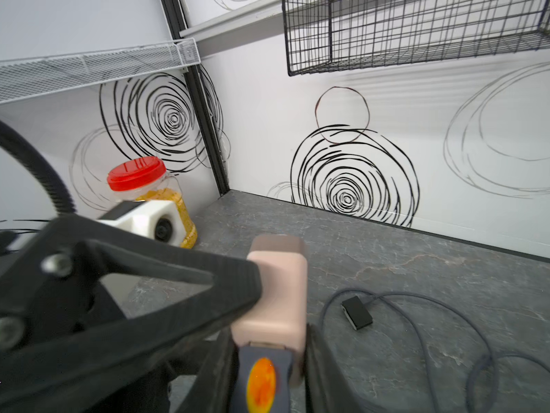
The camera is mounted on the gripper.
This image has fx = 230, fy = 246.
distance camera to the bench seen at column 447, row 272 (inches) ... 15
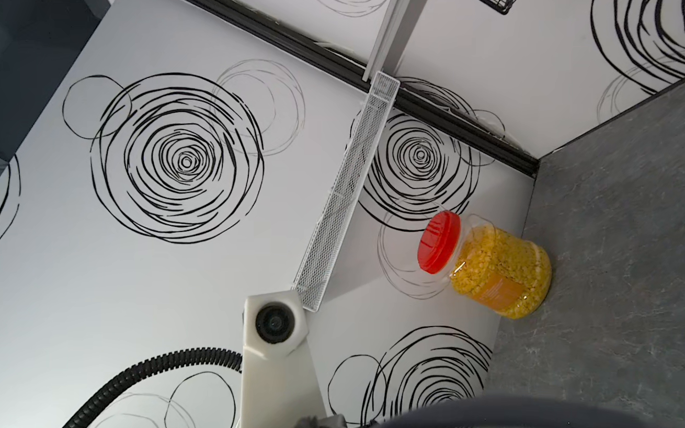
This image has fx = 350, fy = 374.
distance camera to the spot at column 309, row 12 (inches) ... 28
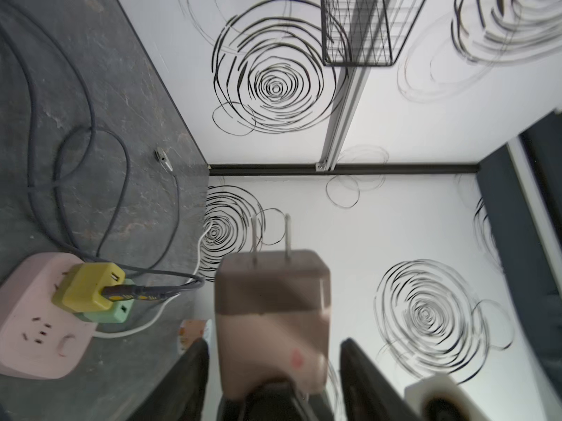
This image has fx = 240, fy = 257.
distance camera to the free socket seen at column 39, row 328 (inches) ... 8
